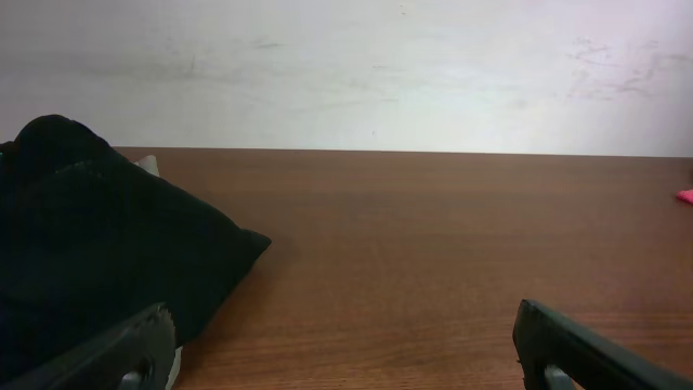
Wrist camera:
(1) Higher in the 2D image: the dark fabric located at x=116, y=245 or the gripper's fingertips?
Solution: the dark fabric located at x=116, y=245
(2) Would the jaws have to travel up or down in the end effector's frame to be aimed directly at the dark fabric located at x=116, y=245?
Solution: down
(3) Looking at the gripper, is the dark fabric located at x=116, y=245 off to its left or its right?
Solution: left
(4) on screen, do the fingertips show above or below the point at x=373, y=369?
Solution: above
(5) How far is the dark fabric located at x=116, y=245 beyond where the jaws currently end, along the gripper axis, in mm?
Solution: 134
